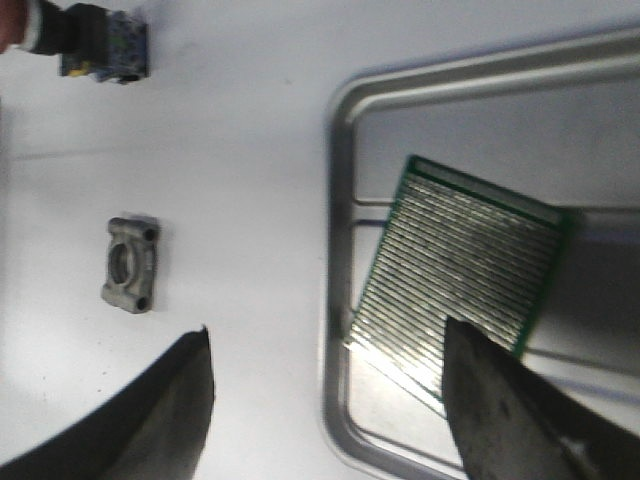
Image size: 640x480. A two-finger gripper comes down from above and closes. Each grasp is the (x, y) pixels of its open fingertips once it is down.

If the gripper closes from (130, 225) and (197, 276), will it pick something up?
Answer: No

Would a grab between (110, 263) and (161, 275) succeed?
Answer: Yes

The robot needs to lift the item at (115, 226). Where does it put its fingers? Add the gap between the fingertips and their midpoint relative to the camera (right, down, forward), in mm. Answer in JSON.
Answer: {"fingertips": [[134, 189], [135, 338]], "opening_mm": 90, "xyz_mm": [-110, 21, 298]}

